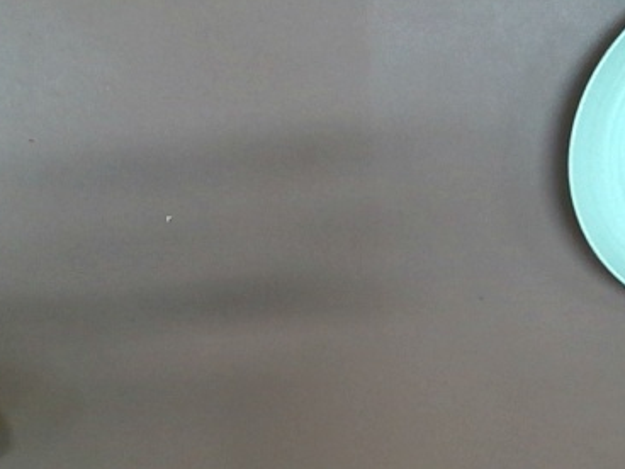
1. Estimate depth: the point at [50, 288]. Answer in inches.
roughly 21.0 in
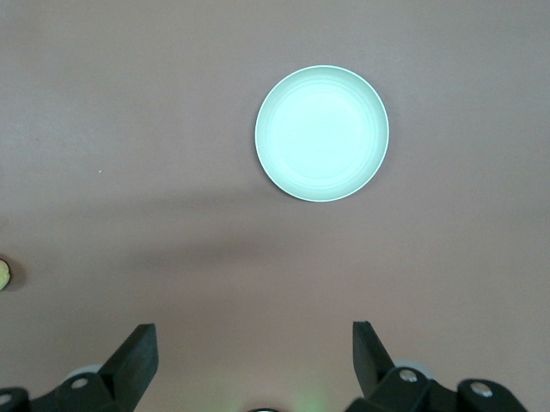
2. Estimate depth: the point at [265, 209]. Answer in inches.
roughly 23.8 in
